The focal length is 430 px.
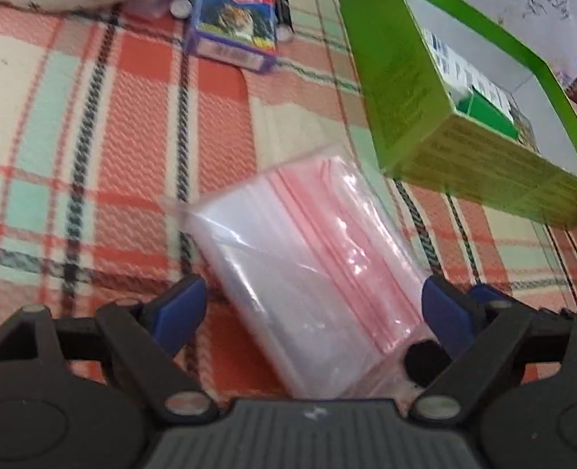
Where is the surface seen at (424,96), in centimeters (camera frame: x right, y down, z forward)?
(8.1, -8.1, 23.5)

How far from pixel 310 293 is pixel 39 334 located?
0.100 m

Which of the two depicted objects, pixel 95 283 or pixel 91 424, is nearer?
pixel 91 424

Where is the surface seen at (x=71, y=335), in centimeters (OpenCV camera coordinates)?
(-5.0, 2.4, 8.8)

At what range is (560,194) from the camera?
0.303 meters

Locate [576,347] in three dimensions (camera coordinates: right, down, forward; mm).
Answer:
(58, 25, 70)

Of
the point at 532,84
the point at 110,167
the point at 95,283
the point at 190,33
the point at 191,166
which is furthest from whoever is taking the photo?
the point at 532,84

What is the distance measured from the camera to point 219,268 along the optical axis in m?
0.153

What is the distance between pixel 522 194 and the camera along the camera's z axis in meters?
0.297

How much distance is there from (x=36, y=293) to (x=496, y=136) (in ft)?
0.828

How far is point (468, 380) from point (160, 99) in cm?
19.9

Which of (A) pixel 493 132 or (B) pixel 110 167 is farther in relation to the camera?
(A) pixel 493 132

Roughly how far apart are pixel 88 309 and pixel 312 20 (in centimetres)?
28.4

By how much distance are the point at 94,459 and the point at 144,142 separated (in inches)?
6.61

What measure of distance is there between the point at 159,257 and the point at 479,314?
0.414ft

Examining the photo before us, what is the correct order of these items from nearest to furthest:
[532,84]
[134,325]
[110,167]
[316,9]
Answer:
1. [134,325]
2. [110,167]
3. [316,9]
4. [532,84]

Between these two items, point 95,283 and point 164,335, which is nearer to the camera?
point 164,335

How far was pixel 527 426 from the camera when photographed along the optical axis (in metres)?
0.053

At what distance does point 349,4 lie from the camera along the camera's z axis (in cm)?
34.0

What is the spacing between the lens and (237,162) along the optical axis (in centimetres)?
21.5

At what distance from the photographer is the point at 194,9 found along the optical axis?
0.235m

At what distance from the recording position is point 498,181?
279 millimetres

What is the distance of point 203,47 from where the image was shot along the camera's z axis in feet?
0.762
